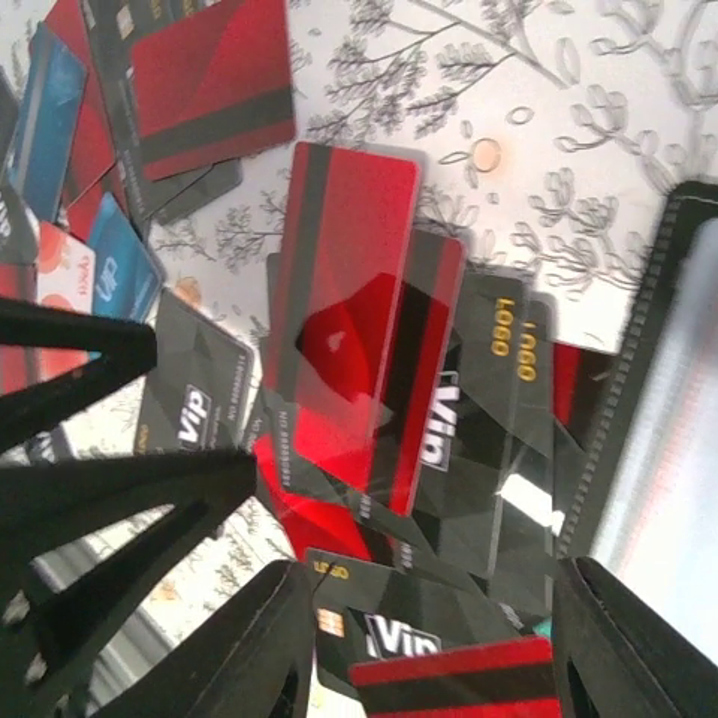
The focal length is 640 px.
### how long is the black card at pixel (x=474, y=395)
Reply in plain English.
At its longest, the black card at pixel (x=474, y=395) measures roughly 8.6 cm.

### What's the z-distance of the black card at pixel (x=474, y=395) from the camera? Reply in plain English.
The z-distance from the camera to the black card at pixel (x=474, y=395) is 18.0 cm.

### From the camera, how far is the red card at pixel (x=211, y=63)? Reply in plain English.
The red card at pixel (x=211, y=63) sits 23.2 cm from the camera.

